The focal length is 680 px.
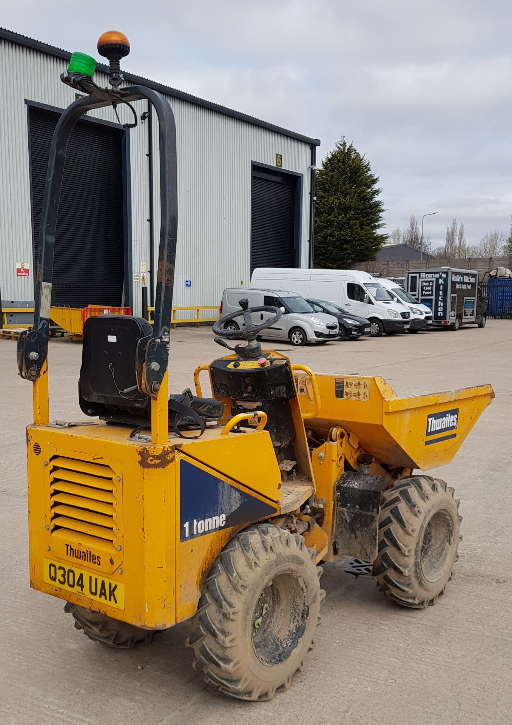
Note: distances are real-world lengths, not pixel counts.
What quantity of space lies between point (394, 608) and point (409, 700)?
101 cm

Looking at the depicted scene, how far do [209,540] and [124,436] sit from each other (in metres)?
0.60

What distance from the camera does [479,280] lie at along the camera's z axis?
3916 centimetres

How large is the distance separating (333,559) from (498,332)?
2621 cm

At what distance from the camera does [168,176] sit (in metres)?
2.79

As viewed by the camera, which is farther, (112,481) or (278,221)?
(278,221)

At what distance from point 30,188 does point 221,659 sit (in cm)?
2260

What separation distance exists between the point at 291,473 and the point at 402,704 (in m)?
1.31

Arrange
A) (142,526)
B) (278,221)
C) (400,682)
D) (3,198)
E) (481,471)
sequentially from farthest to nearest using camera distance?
(278,221)
(3,198)
(481,471)
(400,682)
(142,526)

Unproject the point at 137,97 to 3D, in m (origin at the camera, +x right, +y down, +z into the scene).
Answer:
(-0.52, -1.16, 2.97)

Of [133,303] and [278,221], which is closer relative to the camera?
[133,303]

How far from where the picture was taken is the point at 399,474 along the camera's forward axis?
15.2 ft

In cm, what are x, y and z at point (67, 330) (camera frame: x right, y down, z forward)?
(-578, -97, 2080)

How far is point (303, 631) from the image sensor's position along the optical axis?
3.29 metres

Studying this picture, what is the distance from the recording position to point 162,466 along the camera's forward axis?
2.75 meters

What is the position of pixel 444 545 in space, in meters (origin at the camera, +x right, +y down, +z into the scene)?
(1.21, 1.17, 4.34)

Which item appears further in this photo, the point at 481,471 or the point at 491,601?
the point at 481,471

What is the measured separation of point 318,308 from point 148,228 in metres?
7.91

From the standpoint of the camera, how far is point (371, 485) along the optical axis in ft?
12.9

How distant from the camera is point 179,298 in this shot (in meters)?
29.3

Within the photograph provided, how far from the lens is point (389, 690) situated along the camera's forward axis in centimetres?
322

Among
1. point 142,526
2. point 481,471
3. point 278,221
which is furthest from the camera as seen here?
point 278,221

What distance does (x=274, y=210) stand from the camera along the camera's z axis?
34.8 m
